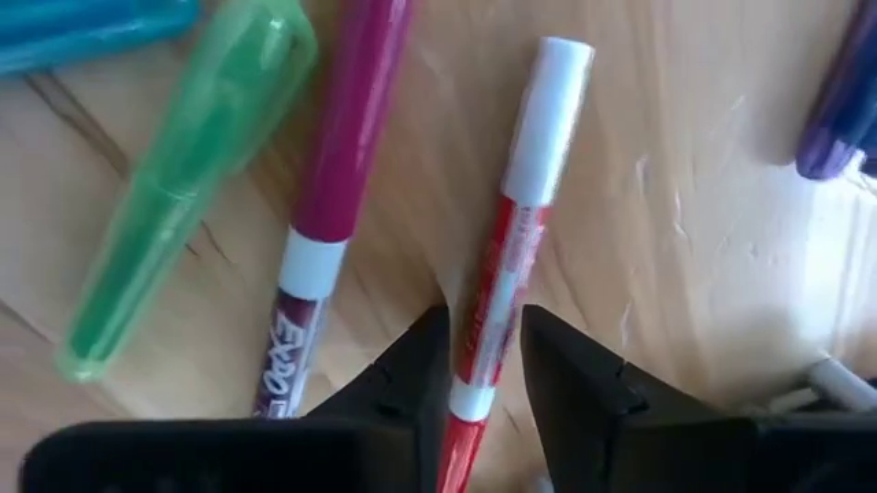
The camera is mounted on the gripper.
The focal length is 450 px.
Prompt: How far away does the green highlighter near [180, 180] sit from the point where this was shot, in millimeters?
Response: 75 mm

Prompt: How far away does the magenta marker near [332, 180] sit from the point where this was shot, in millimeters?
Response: 80 mm

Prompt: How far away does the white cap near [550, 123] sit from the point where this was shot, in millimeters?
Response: 87 mm

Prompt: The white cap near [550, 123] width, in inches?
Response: 0.4 in

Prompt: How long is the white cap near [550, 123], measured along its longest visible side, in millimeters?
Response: 32 mm

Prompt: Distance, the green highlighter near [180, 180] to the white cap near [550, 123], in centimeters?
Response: 6.8 cm

